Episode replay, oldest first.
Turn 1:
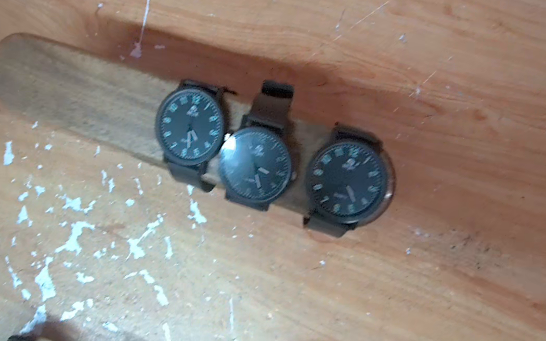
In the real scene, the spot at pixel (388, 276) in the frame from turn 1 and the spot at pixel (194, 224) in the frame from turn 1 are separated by fifteen centimetres, point to point.
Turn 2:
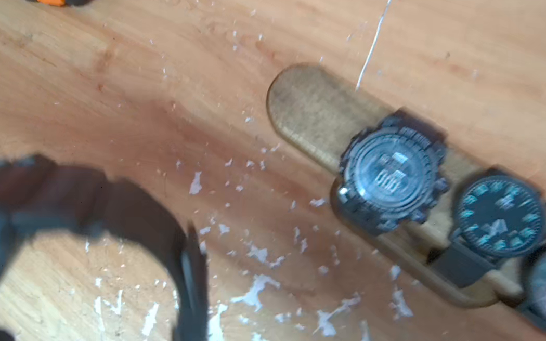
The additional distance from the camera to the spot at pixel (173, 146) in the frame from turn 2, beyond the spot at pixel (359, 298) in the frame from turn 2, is four centimetres.
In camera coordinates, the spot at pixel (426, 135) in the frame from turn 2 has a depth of twenty centimetres.
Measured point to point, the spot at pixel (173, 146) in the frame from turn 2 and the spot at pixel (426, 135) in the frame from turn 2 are twenty centimetres apart.
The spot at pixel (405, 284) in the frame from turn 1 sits twenty-six centimetres from the camera.
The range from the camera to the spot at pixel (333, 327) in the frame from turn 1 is twenty-six centimetres.
